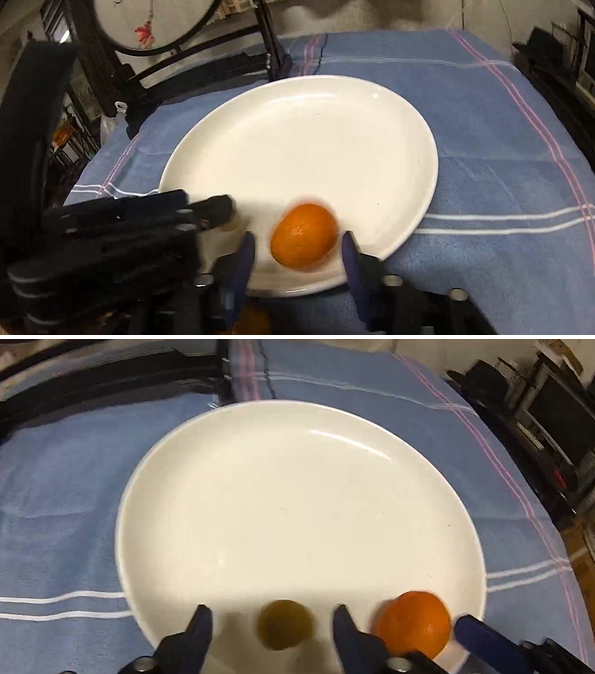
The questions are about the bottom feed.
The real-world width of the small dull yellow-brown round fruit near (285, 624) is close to 3.4cm.
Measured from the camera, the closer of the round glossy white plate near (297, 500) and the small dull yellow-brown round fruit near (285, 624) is the small dull yellow-brown round fruit.
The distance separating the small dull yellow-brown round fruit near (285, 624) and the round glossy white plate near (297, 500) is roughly 9.6cm.
